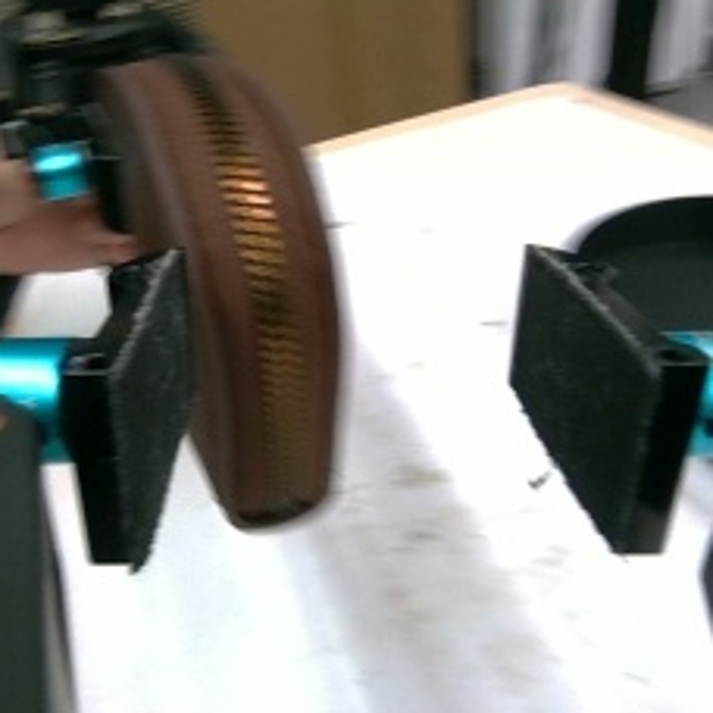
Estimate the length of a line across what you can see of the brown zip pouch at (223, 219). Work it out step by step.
Real size ≈ 9.9 cm
Endpoints: (174, 58), (312, 507)
Size in pixels = √((312 - 174)² + (507 - 58)²) = 470 px
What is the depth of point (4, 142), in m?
0.212
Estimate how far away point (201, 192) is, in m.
0.117
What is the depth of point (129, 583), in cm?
26.3
